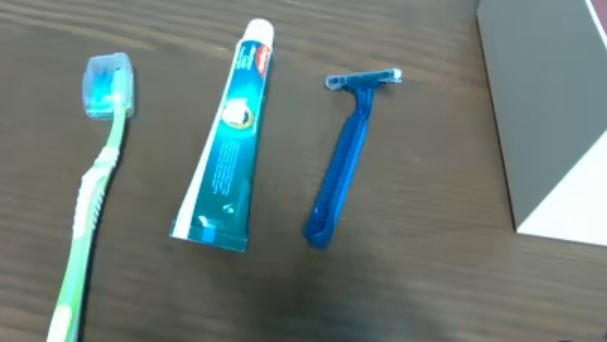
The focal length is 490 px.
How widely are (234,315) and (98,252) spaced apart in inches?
2.65

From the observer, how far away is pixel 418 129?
0.282 m

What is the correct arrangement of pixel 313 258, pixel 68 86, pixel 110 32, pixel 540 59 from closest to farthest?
pixel 313 258 < pixel 540 59 < pixel 68 86 < pixel 110 32

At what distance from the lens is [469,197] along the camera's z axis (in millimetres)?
257

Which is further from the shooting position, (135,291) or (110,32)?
(110,32)

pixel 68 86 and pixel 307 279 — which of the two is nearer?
pixel 307 279

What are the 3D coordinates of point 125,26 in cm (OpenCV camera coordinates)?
(-11.0, -8.9, 30.6)

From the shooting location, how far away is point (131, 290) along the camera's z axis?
204 millimetres

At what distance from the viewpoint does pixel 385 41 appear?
328 millimetres

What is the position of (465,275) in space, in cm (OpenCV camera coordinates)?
(7.7, 5.0, 22.8)

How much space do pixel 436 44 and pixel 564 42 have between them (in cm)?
11.5

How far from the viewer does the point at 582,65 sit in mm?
208

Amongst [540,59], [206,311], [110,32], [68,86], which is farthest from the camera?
[110,32]

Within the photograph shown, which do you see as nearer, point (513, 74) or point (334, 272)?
point (334, 272)

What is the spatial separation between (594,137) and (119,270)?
0.673ft

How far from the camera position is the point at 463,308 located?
21.7 cm

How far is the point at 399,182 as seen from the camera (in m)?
0.257

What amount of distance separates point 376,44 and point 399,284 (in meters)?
0.171

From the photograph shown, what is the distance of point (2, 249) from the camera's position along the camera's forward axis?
0.208 metres

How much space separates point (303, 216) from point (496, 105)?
0.470ft

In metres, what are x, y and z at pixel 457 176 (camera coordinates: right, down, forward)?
(0.084, 0.003, 0.265)

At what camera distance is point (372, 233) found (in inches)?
9.29

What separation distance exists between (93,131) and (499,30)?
248mm
